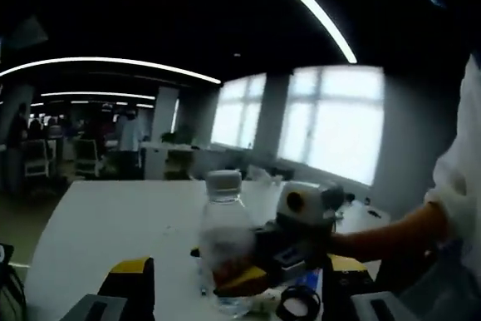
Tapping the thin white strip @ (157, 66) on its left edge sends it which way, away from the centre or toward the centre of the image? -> toward the centre
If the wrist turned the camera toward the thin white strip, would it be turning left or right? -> left
